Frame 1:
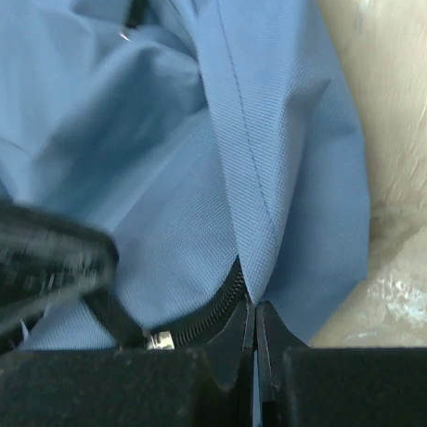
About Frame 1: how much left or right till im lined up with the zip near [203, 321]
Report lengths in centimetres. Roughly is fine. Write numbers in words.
left two centimetres

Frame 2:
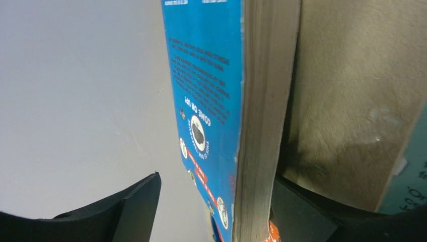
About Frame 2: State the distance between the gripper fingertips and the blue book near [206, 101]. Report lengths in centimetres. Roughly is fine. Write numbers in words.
five centimetres

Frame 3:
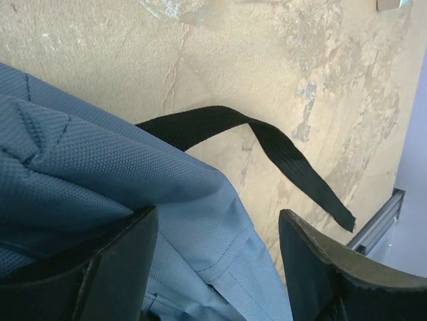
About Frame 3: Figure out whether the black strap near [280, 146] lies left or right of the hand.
right

